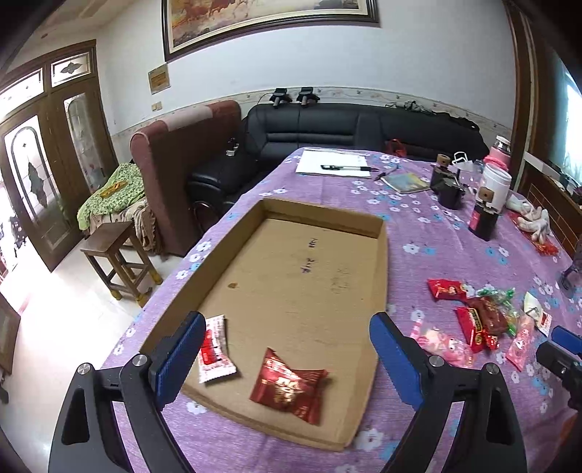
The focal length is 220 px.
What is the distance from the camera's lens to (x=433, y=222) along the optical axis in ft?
1.157

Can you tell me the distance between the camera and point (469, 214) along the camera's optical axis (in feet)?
1.226

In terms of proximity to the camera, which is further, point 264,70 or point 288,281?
point 264,70

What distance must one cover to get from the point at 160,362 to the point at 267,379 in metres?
0.122

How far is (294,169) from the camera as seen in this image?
550mm

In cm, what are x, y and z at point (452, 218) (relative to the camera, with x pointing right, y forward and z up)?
(34.0, 36.5, 6.8)

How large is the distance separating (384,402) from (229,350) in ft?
0.532

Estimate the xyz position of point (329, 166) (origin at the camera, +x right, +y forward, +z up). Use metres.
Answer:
(0.108, 0.546, 0.220)

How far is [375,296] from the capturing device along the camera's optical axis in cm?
23.5

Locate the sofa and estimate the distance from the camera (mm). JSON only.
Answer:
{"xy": [327, 127], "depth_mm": 1299}

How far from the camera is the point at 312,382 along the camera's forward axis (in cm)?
15.9

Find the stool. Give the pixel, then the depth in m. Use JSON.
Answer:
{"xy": [113, 247], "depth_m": 0.901}

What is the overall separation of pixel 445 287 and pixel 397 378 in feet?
0.727

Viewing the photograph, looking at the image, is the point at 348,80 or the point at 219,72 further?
the point at 219,72

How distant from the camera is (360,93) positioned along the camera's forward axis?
1.274m

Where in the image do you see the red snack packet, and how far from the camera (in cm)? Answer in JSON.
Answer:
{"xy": [287, 386], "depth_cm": 15.6}

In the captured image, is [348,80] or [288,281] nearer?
[288,281]

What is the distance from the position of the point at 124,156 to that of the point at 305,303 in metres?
3.329

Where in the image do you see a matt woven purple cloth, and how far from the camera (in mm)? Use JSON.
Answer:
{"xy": [437, 233], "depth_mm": 329}

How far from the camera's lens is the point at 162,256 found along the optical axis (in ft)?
4.911

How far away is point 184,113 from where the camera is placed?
1.093 meters
